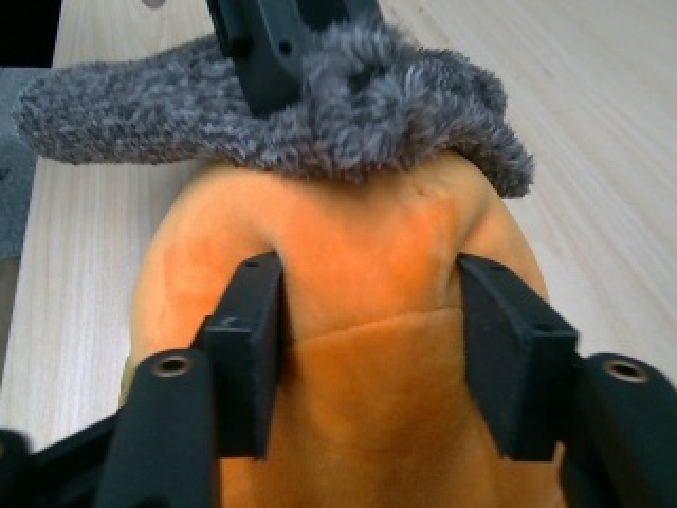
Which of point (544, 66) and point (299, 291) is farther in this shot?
point (544, 66)

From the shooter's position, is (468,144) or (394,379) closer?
(394,379)

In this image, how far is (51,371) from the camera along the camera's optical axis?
181 mm

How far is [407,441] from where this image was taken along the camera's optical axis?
8.7 cm

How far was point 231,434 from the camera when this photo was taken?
6.9 centimetres

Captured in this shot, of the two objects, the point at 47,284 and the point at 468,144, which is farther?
the point at 47,284

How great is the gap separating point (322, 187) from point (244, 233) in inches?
0.87

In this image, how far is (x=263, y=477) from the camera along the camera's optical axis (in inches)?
3.44

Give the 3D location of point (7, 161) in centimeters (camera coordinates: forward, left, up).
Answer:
(116.7, 86.8, 24.2)

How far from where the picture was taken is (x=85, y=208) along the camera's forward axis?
0.234 metres

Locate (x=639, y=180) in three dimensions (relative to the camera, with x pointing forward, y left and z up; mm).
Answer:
(273, -176, 43)

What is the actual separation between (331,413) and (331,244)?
33mm

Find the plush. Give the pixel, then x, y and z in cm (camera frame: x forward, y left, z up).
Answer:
[362,424], at (8.6, -0.4, -3.2)

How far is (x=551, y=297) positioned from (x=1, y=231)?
1.204m

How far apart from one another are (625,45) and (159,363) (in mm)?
438

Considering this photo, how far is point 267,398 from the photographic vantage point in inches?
2.98

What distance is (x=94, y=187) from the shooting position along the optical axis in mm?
243

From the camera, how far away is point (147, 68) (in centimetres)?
13.0
